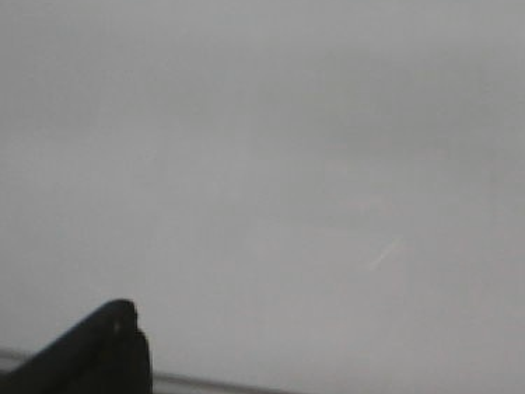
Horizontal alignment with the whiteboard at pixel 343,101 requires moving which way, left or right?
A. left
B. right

A.

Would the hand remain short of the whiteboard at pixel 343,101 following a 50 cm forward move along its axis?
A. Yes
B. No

B.

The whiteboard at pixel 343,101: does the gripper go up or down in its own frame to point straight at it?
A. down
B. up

A.

